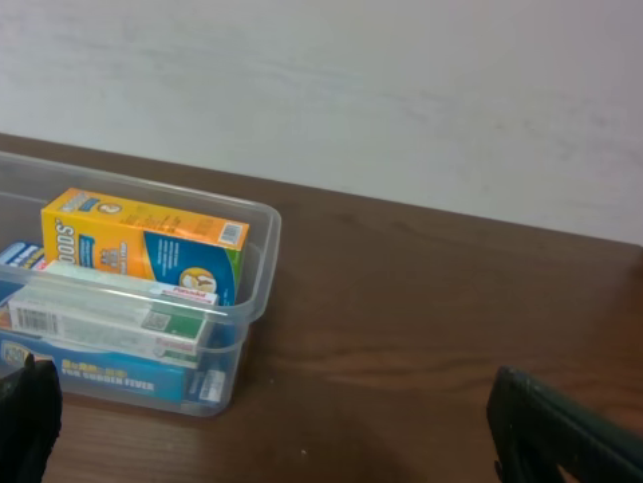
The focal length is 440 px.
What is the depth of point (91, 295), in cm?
23.8
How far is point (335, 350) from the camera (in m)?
0.355
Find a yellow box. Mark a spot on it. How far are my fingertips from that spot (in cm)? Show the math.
Where the fingertips would meet: pixel (272, 399), depth ≈ 9.5 cm
Yellow box: pixel (109, 234), depth ≈ 30.2 cm
Ahead = object depth − fingertip depth = 30.2 − 9.5 = 20.7 cm
Right of the fingertips ≈ -11.4 cm
Down from the fingertips ≈ -3.9 cm
Total distance = √(ahead² + right² + down²) = √(20.7² + (-11.4)² + (-3.9)²) = 24.0 cm
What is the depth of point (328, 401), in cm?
30.9
